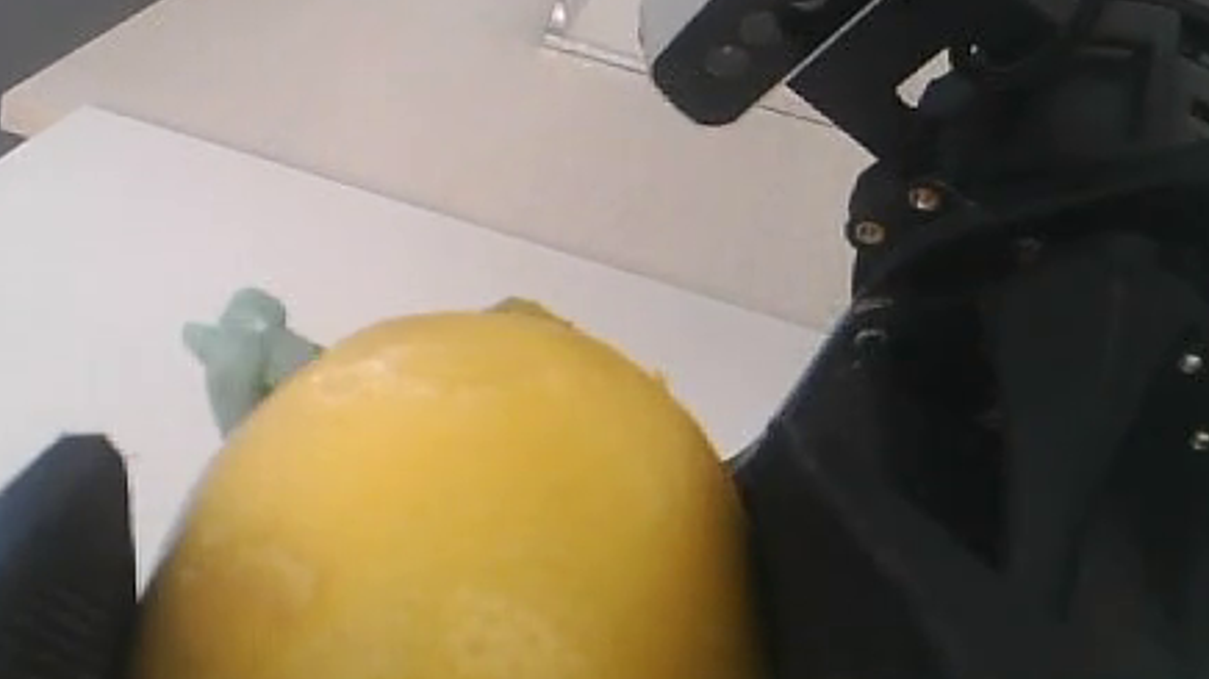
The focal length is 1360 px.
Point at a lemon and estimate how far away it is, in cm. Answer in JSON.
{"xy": [458, 627], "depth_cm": 9.7}
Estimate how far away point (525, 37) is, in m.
1.042
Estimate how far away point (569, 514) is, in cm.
10.4
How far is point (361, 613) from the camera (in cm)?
9.8
